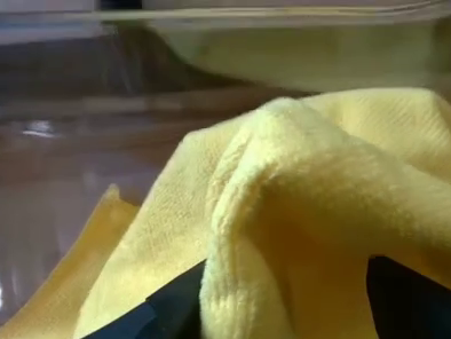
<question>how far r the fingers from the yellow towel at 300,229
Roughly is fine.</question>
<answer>0.02 m</answer>
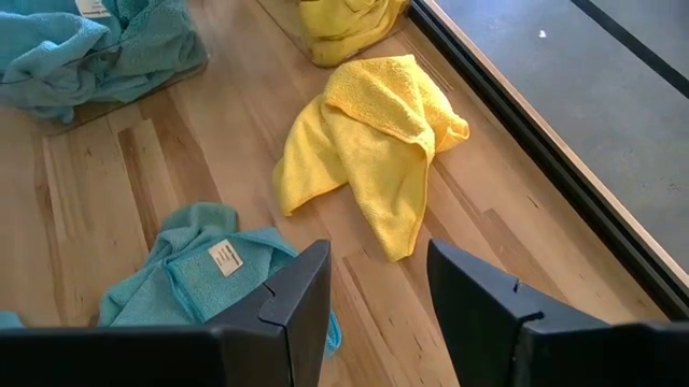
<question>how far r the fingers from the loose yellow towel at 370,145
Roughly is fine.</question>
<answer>0.27 m</answer>
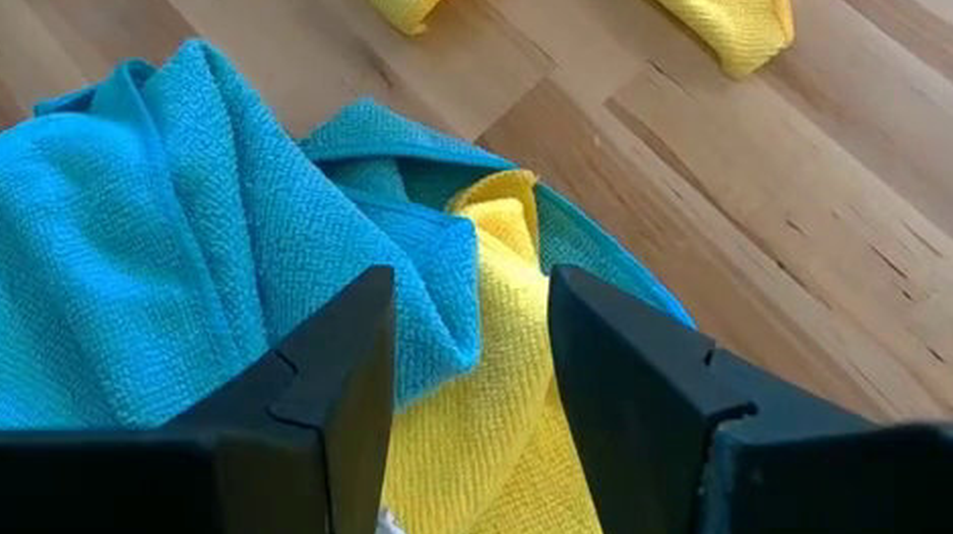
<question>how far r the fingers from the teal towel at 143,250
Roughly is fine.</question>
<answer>0.10 m</answer>
